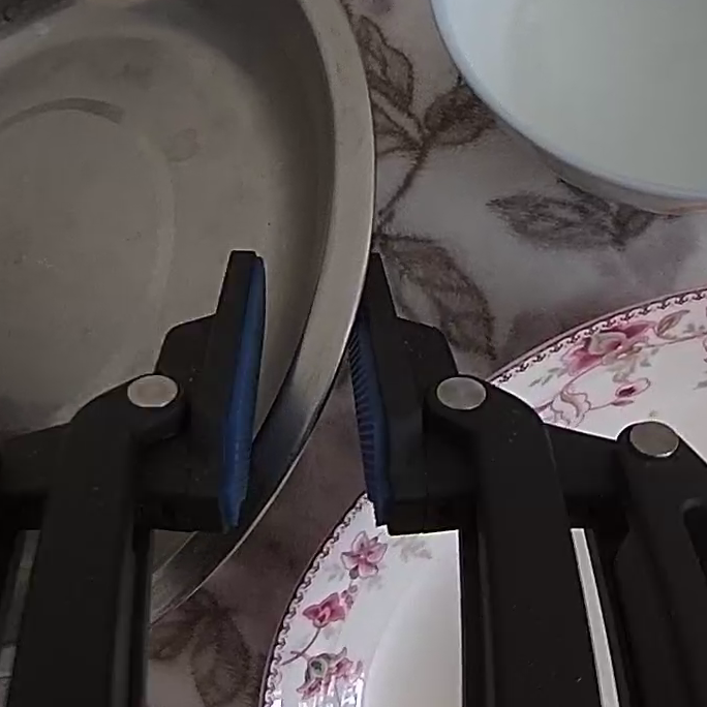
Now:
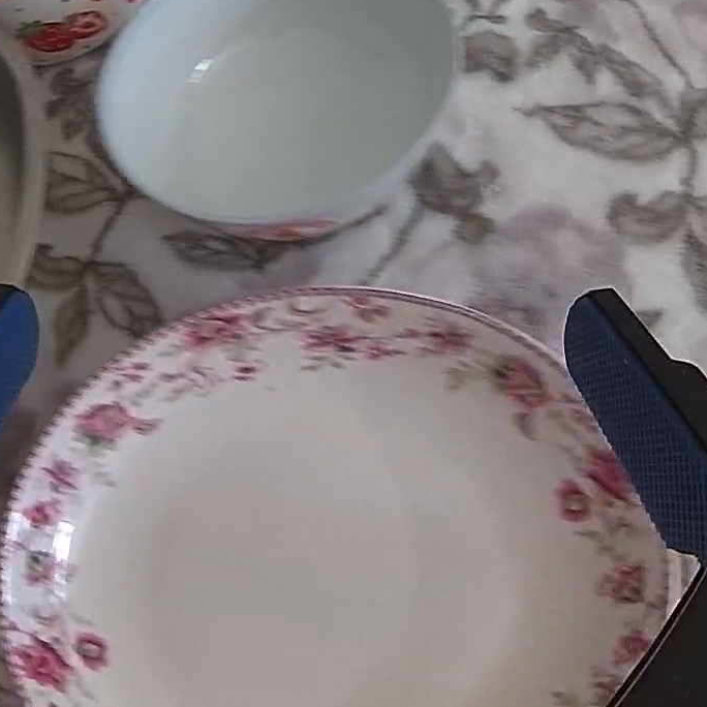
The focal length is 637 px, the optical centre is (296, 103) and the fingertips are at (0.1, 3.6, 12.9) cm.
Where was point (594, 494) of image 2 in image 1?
out of view
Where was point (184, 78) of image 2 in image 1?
out of view
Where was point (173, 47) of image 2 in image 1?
out of view
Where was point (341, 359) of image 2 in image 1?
out of view
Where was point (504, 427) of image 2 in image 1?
out of view
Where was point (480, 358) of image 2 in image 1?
out of view
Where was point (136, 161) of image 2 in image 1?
[487, 79]
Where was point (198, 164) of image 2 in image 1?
[549, 98]
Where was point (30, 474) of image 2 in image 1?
[324, 563]
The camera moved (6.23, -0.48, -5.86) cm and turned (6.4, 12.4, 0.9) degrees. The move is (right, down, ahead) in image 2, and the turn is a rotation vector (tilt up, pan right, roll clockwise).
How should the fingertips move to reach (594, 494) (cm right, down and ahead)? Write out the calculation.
In image 1: out of view, so can't triangulate
Estimated depth ≈ 13.2 cm
Right of the camera ≈ 7.9 cm
Down from the camera ≈ 10.4 cm
Offset = (right, down, depth) - fingertips = (7.9, 10.4, 13.2) - (0.1, 3.6, 12.9) = (7.8, 6.8, 0.3) cm
Between the fingers? no
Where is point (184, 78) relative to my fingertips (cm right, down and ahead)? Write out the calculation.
In image 1: out of view, so can't triangulate
Estimated depth ≈ 22.8 cm
Right of the camera = (x - centre x) × depth / focal length = (184 - 296) × 22.8 / 637 = -4.0 cm
Down from the camera = (y - centre y) × depth / focal length = (78 - 103) × 22.8 / 637 = -0.9 cm
Offset = (right, down, depth) - fingertips = (-4.0, -0.9, 22.8) - (0.1, 3.6, 12.9) = (-4.1, -4.5, 9.9) cm
Between the fingers? no
